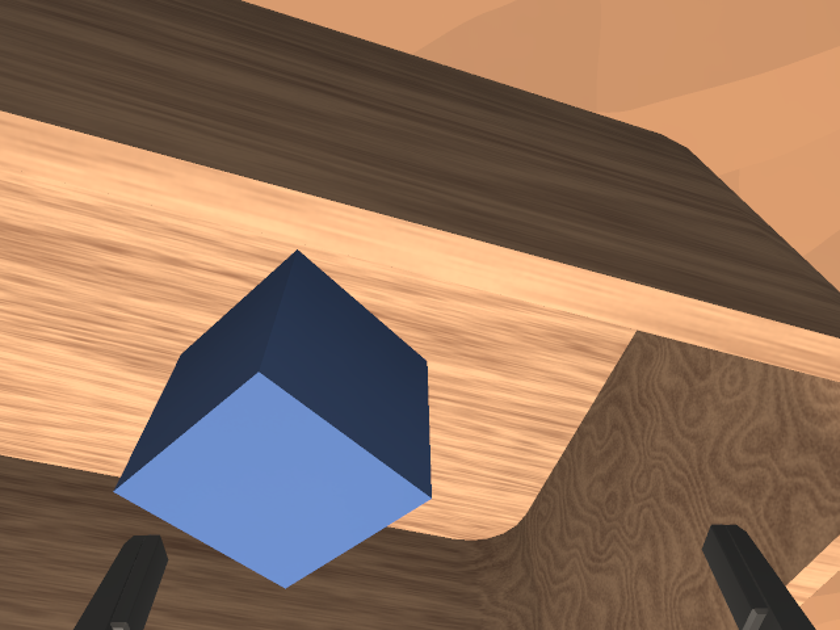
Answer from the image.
Operator: The spot at pixel <672, 234>, left or right of the fingertips, and how much?
A: left: 0.03 m
B: right: 0.03 m
Robot: B
Operator: Along the viewing direction, how far away is the bin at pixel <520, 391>?
A: 0.16 m
B: 0.10 m
Robot: A
Operator: How far is the cube from my fingertips?
A: 0.06 m
B: 0.03 m
Robot: B
Operator: How much does the wrist need to advance for the fingertips to be even with the spot at pixel <530, 156>?
A: 0.04 m
B: 0.01 m
C: 0.02 m
Robot: C
Operator: Is the robot's tool lined up with the bin, allowing 0.02 m of error?
A: No
B: Yes
Robot: A
